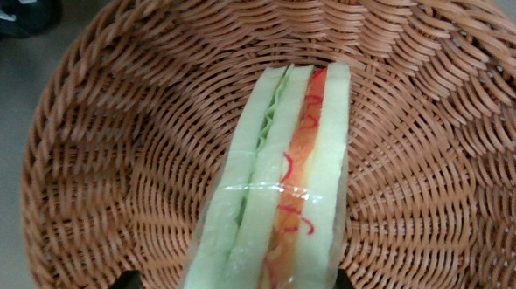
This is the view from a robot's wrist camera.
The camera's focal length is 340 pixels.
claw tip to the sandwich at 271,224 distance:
4 centimeters
